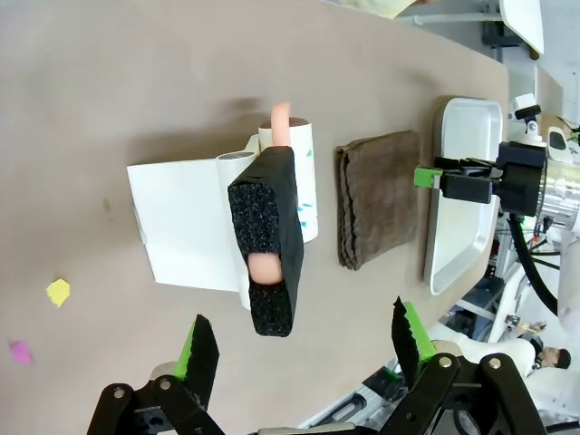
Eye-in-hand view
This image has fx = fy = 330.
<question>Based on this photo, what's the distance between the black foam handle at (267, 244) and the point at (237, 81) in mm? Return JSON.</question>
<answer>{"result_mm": 186}</answer>
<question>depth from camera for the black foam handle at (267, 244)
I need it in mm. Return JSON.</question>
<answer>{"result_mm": 140}</answer>
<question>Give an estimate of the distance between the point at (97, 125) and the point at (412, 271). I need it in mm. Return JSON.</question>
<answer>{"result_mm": 514}</answer>
